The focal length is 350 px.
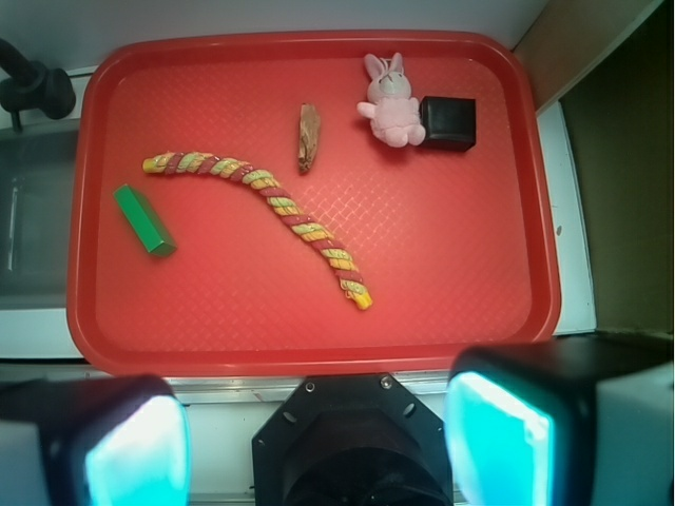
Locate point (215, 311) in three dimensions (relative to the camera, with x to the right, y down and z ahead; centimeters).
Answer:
(-8.7, 4.4, 28.8)

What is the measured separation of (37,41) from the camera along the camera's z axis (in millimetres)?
289

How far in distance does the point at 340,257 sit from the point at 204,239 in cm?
11.6

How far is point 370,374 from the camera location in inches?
10.68

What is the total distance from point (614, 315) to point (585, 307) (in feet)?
0.078

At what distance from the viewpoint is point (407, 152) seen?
1.003ft

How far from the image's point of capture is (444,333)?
0.289m

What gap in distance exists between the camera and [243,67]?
313mm

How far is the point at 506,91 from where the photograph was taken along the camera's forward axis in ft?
1.027

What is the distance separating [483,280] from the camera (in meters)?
0.294

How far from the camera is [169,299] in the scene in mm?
289

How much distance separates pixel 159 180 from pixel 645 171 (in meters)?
0.394

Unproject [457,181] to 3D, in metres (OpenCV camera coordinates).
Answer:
(0.120, -0.067, 0.304)

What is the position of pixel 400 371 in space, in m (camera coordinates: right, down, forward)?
(0.064, 0.092, 0.280)

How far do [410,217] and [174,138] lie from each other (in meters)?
0.220

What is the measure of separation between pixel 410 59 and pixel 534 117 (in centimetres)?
12.5

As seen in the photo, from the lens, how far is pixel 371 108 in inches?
11.35

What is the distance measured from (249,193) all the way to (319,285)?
0.324 ft
